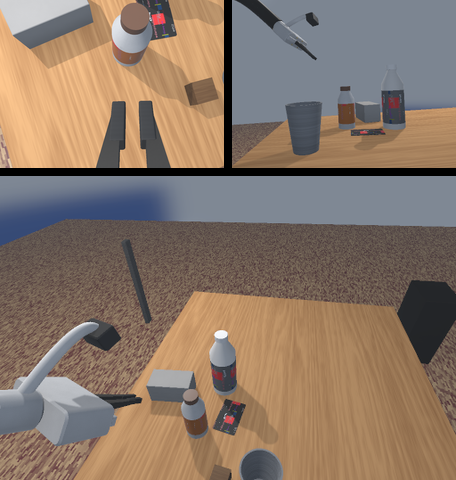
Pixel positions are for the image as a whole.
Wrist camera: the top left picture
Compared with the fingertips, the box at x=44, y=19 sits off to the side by 0.11 m left.
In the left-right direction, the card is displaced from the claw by 0.05 m right.
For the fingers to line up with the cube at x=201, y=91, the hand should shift 0.10 m right.
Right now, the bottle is 0.14 m from the gripper tips.
